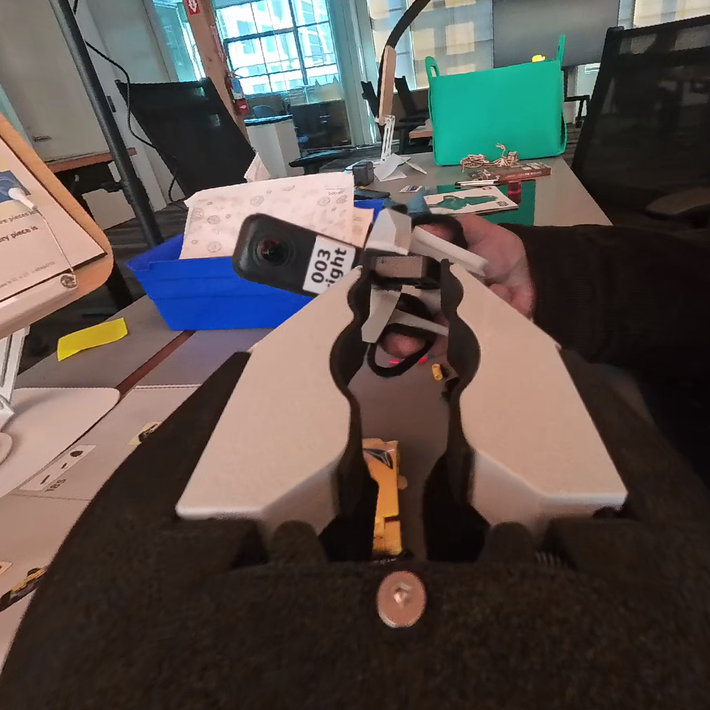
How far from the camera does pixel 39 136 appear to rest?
389.0 centimetres

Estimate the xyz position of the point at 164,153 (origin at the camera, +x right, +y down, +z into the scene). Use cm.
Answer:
(-52.1, -57.9, 120.3)

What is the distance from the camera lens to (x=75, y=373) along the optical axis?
1.775ft

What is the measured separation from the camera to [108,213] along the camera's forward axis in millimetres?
4386

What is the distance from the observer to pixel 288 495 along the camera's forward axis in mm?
70

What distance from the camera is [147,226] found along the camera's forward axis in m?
0.717

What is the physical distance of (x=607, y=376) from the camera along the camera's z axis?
13.59 inches

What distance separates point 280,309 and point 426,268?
399 millimetres

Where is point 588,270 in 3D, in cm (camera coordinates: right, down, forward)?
(17.0, -6.3, 27.6)

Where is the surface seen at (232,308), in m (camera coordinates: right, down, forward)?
(-0.144, -0.064, 0.538)

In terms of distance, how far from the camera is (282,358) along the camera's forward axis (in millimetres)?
96

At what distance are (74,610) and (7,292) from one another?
0.390 m

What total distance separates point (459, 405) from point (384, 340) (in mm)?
138

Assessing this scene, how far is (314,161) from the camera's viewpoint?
5.310 feet

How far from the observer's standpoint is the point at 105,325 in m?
0.649

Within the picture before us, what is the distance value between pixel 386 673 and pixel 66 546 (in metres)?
0.048
